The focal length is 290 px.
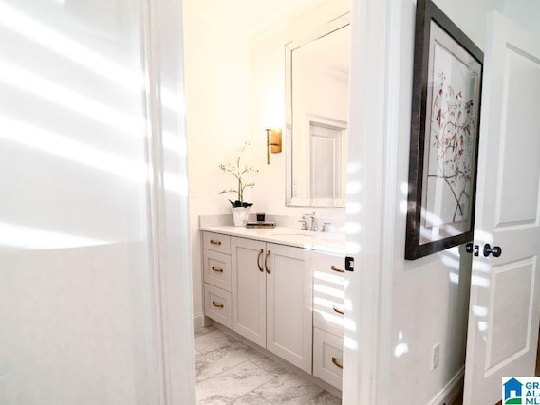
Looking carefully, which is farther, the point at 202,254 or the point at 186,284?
the point at 202,254

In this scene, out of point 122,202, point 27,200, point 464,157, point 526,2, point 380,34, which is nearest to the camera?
point 27,200

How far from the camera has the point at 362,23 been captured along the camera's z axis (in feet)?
3.70

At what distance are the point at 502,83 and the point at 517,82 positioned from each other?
16cm

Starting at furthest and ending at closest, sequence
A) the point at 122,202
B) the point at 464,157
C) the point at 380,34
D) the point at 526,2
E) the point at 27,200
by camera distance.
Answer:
1. the point at 526,2
2. the point at 464,157
3. the point at 380,34
4. the point at 122,202
5. the point at 27,200

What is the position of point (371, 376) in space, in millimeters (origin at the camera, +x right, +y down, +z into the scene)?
(421, 720, 1186)

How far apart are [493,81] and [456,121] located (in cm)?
23

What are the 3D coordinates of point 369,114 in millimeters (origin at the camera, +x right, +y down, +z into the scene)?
(395, -350, 1134)

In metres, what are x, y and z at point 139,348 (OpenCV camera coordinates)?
(-0.29, 0.32, 0.64)

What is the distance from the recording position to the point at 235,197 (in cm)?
294

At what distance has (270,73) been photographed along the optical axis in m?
2.75

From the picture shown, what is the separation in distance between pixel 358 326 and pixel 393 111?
0.90 meters

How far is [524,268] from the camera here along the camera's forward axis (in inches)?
66.6

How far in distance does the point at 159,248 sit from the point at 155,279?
0.07m

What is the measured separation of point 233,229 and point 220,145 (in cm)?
84

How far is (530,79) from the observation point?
1.60 metres

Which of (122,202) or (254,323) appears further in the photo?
(254,323)

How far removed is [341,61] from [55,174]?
2250 mm

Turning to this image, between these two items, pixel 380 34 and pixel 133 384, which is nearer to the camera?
pixel 133 384

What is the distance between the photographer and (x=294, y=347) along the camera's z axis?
6.24 ft

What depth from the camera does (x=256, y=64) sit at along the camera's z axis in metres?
2.88

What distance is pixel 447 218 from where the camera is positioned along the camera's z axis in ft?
4.80

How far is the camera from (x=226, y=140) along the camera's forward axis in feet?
9.34
